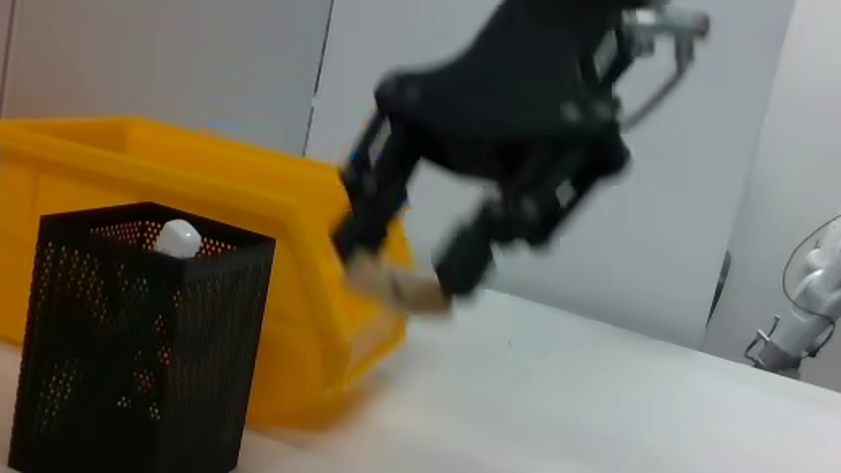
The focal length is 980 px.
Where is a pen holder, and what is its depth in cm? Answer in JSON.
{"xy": [141, 336], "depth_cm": 38.3}
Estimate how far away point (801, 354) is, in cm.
202.1
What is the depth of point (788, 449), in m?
0.633
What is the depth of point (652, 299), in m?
0.882
